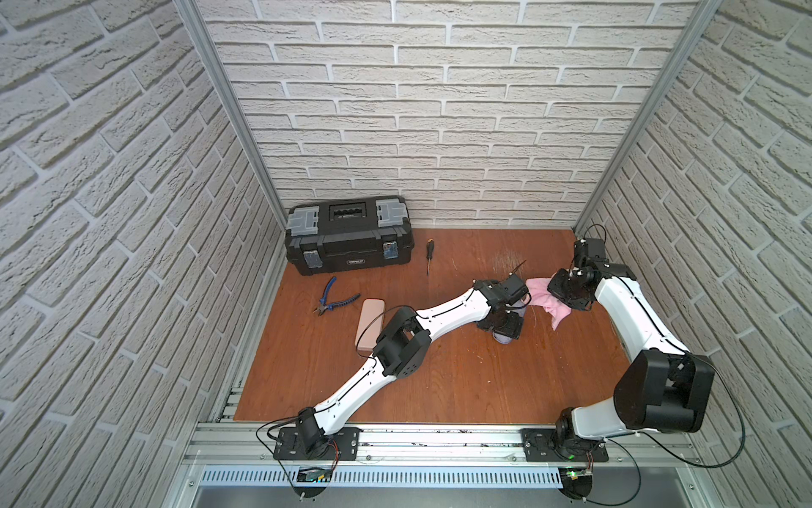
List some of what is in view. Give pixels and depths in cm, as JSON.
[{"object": "black plastic toolbox", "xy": [374, 232], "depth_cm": 97.4}, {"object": "black handled screwdriver", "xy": [429, 249], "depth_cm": 114.2}, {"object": "blue handled pliers", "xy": [323, 306], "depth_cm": 98.4}]
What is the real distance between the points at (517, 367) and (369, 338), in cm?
43.8
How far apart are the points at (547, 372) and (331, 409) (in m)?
0.598
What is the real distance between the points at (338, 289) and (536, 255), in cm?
73.1
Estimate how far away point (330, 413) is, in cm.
64.3
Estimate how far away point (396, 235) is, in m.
0.978
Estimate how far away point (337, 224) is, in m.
1.001
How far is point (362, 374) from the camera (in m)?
0.639
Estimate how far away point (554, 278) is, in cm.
79.1
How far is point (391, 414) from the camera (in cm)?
80.4
